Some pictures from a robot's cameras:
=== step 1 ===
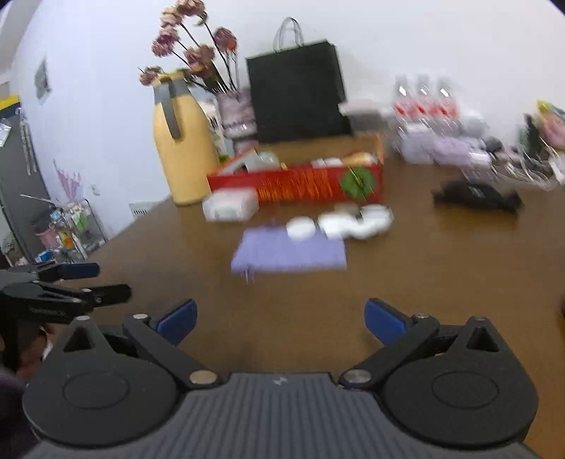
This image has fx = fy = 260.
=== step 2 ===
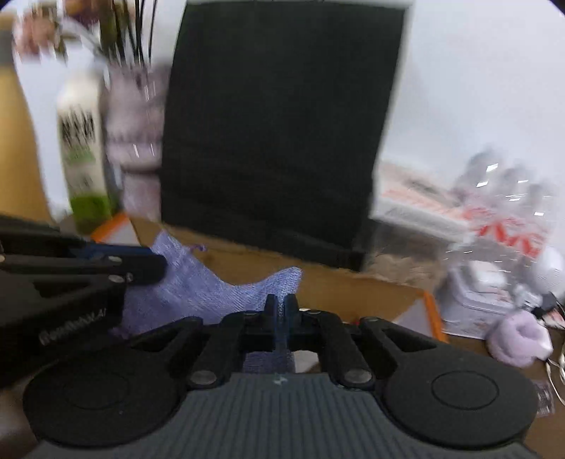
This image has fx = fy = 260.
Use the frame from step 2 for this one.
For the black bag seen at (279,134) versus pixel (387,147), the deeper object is pixel (387,147).
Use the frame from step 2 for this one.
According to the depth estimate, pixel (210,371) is 2 inches from the camera.
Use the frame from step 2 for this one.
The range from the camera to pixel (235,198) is 11 inches.
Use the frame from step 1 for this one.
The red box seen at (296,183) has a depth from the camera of 18 inches.
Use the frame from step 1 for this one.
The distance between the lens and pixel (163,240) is 18 inches.
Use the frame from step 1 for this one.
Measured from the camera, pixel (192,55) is 21 inches away.
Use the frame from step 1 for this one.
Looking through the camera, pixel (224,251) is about 15 inches away.
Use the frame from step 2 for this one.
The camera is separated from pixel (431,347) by 3 inches.
